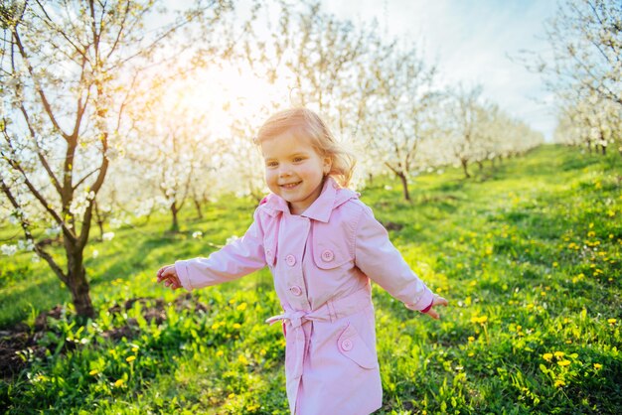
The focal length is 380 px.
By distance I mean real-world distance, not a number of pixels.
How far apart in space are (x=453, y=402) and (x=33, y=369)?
11.0 feet

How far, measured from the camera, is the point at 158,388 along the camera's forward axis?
2996mm

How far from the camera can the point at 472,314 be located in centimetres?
347

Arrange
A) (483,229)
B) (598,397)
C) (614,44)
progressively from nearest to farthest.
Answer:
(598,397) < (614,44) < (483,229)

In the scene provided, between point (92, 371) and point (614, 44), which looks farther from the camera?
point (614, 44)

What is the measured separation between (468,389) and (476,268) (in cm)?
256

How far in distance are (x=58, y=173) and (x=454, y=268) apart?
499 cm

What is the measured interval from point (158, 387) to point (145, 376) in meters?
0.33

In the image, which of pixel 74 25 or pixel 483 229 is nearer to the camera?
pixel 74 25

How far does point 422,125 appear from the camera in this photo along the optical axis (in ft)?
45.9

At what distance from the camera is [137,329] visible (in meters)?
3.79

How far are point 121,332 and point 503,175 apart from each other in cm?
2073

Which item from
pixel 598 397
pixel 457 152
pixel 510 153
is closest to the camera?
pixel 598 397

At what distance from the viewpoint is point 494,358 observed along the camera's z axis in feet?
8.98

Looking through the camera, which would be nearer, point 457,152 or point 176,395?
point 176,395

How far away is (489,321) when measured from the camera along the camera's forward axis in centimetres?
329

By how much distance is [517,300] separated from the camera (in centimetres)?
365

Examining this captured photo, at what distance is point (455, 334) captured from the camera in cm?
328

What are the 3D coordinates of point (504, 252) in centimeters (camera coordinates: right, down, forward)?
(266, 62, 519)

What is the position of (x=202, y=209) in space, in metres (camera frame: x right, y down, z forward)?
(-5.74, 0.13, 19.92)

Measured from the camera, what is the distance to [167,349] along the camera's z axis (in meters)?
3.59

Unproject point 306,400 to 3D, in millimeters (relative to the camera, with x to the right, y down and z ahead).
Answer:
(-20, 844, 1650)

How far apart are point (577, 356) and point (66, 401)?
145 inches
